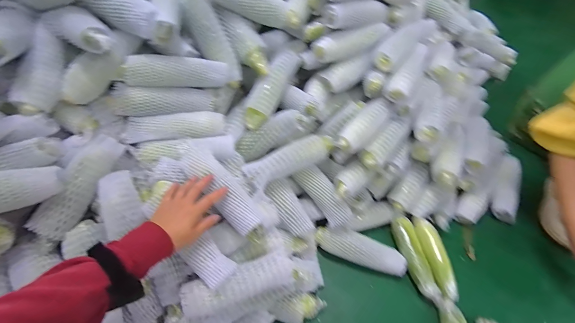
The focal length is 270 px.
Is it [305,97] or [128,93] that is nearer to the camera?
[128,93]

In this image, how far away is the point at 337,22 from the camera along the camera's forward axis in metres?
0.647

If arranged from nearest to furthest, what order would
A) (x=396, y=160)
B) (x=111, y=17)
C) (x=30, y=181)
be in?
(x=30, y=181)
(x=111, y=17)
(x=396, y=160)

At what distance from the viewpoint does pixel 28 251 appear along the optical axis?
473 mm

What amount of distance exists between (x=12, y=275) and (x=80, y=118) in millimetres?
301

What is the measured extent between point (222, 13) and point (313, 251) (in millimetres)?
635

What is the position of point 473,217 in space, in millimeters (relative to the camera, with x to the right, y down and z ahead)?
(505, 151, 726)

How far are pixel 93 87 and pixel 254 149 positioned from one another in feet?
1.194

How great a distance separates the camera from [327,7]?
2.078 ft

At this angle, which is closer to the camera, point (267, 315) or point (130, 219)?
point (130, 219)

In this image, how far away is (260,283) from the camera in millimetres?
507

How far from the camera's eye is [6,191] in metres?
0.440

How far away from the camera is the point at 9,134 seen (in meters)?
0.468

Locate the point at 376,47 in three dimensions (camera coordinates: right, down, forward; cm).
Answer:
(22.2, -28.6, 66.9)

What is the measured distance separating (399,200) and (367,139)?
0.696 ft

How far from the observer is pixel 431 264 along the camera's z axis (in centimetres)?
65.1

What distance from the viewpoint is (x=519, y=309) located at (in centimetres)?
63.4

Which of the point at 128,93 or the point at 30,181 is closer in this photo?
the point at 30,181

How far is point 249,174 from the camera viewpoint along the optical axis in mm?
611

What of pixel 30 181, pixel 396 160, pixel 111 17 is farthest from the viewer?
pixel 396 160

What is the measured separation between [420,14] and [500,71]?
55.7 cm

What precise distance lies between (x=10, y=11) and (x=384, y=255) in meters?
0.943

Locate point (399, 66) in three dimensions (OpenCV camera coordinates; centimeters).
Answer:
(27.6, -23.5, 66.2)
